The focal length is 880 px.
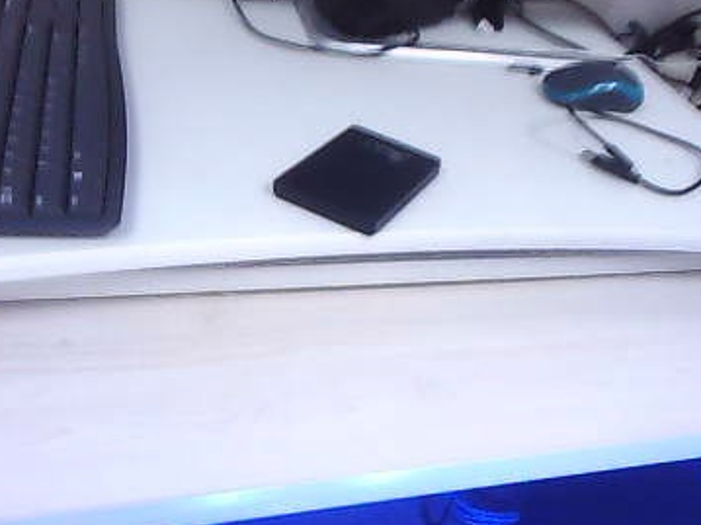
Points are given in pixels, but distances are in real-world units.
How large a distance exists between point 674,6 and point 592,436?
2.351ft

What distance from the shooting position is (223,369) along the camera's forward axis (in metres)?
0.56

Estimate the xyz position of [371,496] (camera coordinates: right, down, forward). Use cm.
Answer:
(1.3, 13.7, 51.6)

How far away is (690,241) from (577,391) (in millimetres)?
170

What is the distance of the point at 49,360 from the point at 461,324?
27.0cm

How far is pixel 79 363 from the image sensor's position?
1.787 feet

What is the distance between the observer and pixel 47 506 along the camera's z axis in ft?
1.52

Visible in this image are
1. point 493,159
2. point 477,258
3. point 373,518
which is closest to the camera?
point 477,258

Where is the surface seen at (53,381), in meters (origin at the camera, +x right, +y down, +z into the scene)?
(-0.171, 0.069, 0.532)

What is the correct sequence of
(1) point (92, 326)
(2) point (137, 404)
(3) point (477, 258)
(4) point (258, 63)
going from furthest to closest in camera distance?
(4) point (258, 63)
(3) point (477, 258)
(1) point (92, 326)
(2) point (137, 404)

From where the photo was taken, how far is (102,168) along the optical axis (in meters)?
0.58

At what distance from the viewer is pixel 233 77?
2.517 feet

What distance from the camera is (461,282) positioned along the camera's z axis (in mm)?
668

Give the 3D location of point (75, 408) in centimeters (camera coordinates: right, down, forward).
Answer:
(-15.5, 8.3, 51.7)

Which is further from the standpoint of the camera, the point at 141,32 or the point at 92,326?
the point at 141,32

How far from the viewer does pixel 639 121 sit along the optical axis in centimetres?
81.8

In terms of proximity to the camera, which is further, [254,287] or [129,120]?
[129,120]

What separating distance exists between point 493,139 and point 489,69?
154 millimetres

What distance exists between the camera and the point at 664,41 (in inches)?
41.75

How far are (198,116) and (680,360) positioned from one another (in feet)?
1.34

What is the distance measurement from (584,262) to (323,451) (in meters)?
0.28

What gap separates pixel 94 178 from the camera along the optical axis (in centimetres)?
56.6

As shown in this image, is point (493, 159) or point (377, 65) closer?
point (493, 159)
